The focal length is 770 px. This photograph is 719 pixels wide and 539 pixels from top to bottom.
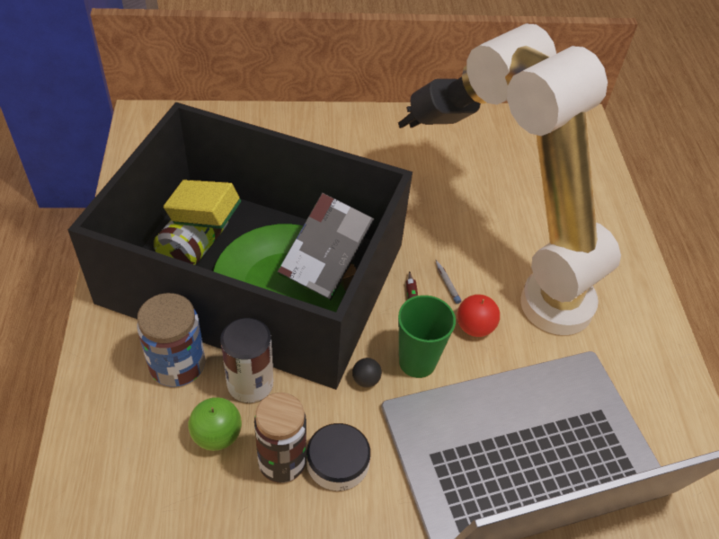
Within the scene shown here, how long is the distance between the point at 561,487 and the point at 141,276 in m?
0.637

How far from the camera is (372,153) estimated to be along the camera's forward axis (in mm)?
1432

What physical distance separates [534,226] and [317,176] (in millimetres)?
394

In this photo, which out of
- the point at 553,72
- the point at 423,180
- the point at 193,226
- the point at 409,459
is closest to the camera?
the point at 553,72

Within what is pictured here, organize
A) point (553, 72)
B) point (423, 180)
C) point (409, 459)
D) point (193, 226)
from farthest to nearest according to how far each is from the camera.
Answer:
point (423, 180)
point (193, 226)
point (409, 459)
point (553, 72)

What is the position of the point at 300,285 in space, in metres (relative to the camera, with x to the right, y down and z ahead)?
(-0.090, 0.024, 1.173)

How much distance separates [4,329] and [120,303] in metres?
1.155

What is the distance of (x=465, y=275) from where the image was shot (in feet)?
4.129

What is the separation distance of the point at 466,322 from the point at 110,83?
823 millimetres

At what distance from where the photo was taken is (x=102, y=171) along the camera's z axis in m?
1.362

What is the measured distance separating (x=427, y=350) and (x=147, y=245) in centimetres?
50.5

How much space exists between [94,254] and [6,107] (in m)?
1.254

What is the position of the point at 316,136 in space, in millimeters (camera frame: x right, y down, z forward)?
(-81, -252, 1453)

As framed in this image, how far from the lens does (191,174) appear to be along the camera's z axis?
1.333m

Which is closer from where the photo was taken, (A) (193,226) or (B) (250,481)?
(B) (250,481)

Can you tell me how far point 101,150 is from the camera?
223.1 cm

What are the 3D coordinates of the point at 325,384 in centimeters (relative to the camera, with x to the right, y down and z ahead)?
(-4.9, 16.5, 110.7)

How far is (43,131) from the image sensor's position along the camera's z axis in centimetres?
216.5

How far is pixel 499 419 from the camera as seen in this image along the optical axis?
1.080m

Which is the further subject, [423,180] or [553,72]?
[423,180]

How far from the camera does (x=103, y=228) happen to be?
111.7 cm

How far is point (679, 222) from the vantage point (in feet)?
8.285

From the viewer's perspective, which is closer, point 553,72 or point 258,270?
point 553,72
